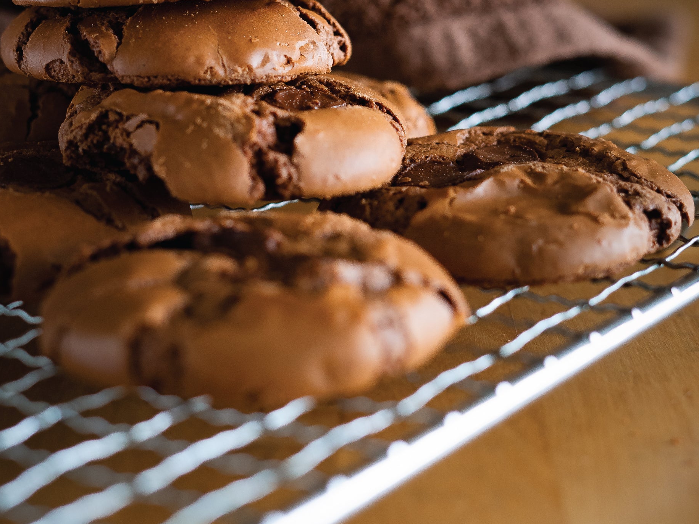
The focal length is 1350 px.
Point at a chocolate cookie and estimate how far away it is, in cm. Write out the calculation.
Location: (251, 311)
Edge pixels: (44, 317), (464, 301)
Apparent size = √((464 − 44)² + (317 − 301)²) = 420 px
Physical size ≈ 7.7 cm
Depth = focal length × physical size ÷ apparent size = 1350 × 7.7 ÷ 420 = 24.8 cm
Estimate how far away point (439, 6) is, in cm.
44.9
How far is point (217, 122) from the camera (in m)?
0.284
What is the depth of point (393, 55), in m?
0.436
